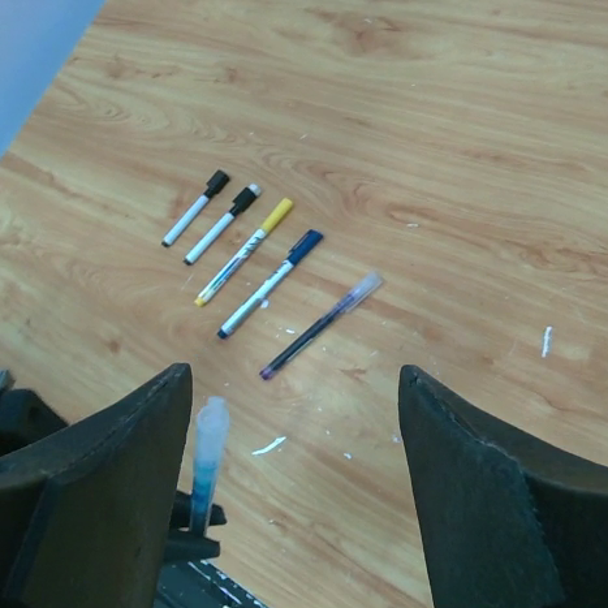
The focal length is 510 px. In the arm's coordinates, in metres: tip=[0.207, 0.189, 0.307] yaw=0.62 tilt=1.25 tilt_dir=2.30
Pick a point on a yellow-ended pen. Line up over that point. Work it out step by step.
Yellow-ended pen: pixel (285, 205)
Where the gripper would land: (397, 458)
Offset right in the picture ≈ -0.095 m
Offset up in the picture ≈ 0.249 m
Picture right, in the arm's axes = (cos(yaw), sin(yaw)) = (cos(0.62), sin(0.62)) = (0.814, 0.581)
Picture up, in the arm's axes = (-sin(yaw), cos(yaw)) = (-0.581, 0.814)
Move = offset right · picture right + offset up · picture up = -0.095 · (0.814, 0.581) + 0.249 · (-0.581, 0.814) = (-0.222, 0.147) m
New position = tip + move = (0.207, 0.189) + (-0.222, 0.147) = (-0.015, 0.336) m
Length of the move = √((-0.222)² + 0.147²) = 0.266 m
Lined up to begin with (within 0.02 m)? 0.266 ≥ 0.02, so no
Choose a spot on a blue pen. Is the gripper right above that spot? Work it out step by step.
Blue pen: pixel (306, 244)
Where the gripper would land: (397, 458)
Offset right in the picture ≈ -0.073 m
Offset up in the picture ≈ 0.201 m
Picture right, in the arm's axes = (cos(yaw), sin(yaw)) = (cos(0.62), sin(0.62)) = (0.814, 0.581)
Picture up, in the arm's axes = (-sin(yaw), cos(yaw)) = (-0.581, 0.814)
Move = offset right · picture right + offset up · picture up = -0.073 · (0.814, 0.581) + 0.201 · (-0.581, 0.814) = (-0.176, 0.121) m
New position = tip + move = (0.207, 0.189) + (-0.176, 0.121) = (0.031, 0.310) m
Length of the move = √((-0.176)² + 0.121²) = 0.214 m
Lined up (within 0.02 m)? 0.214 ≥ 0.02, so no
